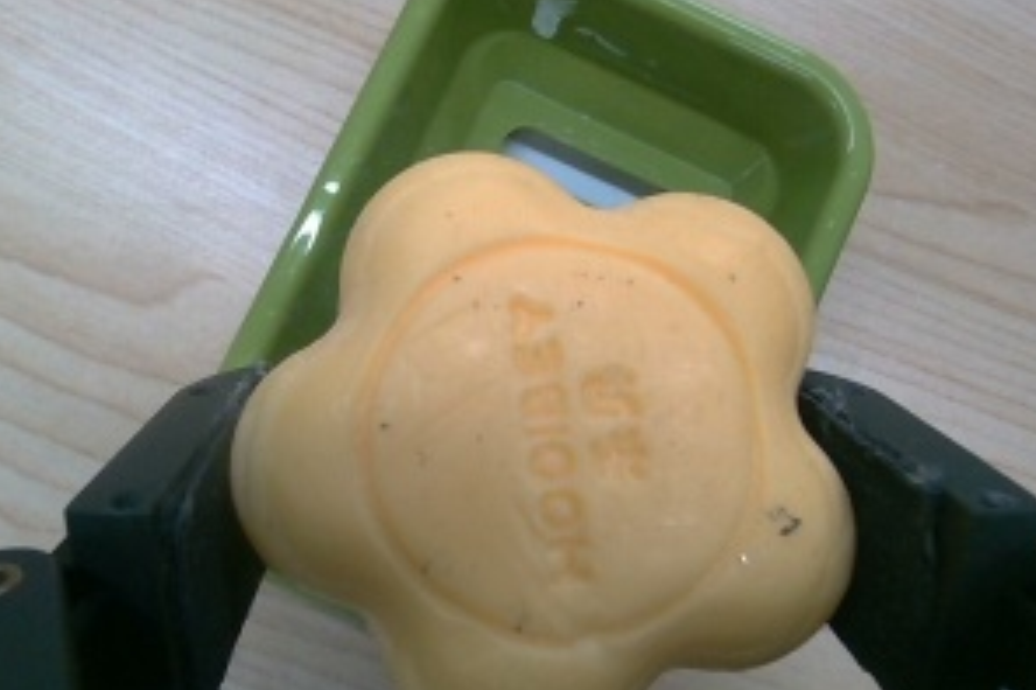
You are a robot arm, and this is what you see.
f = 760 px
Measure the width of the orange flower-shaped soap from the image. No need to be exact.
Roughly 2 inches.

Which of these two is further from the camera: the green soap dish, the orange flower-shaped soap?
The green soap dish.

